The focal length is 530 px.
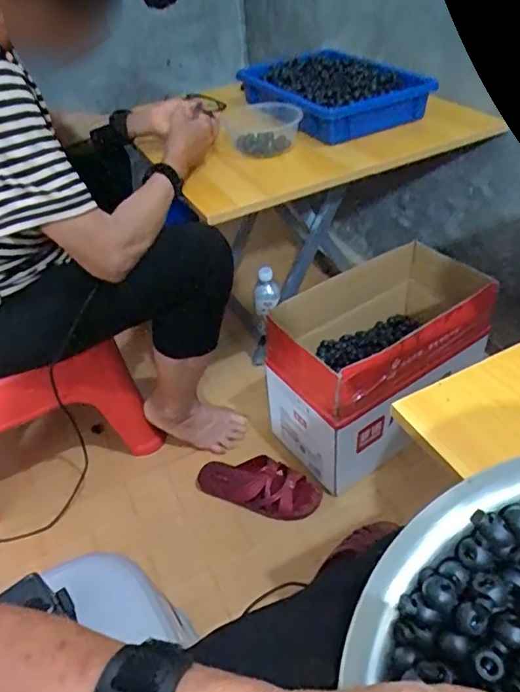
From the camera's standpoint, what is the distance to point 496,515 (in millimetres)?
311

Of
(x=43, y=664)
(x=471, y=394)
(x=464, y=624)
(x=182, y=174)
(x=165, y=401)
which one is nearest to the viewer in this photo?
(x=43, y=664)

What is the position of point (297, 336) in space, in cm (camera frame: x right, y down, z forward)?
(7.1, -1.8, 101.2)

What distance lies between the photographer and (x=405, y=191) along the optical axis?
1.290 metres

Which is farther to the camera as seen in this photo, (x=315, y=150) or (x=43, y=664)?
(x=315, y=150)

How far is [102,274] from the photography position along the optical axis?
73.5 cm

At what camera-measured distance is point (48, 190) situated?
646mm

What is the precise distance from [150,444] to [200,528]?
216 mm

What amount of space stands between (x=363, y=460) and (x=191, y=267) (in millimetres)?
465

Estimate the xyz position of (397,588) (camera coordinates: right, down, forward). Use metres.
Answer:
(0.082, 0.145, 0.313)

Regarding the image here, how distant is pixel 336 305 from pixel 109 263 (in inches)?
18.46

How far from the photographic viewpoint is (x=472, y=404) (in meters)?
0.475

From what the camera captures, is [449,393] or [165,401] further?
[165,401]

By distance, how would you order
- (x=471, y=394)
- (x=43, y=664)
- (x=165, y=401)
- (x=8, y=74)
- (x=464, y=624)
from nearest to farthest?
(x=43, y=664) → (x=464, y=624) → (x=471, y=394) → (x=8, y=74) → (x=165, y=401)

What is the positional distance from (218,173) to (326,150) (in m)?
0.208

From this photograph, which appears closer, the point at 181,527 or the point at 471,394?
the point at 471,394

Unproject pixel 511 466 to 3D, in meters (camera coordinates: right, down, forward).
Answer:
(0.150, 0.072, 0.314)

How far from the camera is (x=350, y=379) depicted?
2.646ft

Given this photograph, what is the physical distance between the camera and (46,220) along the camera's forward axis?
2.182 ft

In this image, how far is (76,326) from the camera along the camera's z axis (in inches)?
32.08

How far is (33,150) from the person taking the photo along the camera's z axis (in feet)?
2.046

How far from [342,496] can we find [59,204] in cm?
67.7

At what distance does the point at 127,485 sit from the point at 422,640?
84.2 centimetres
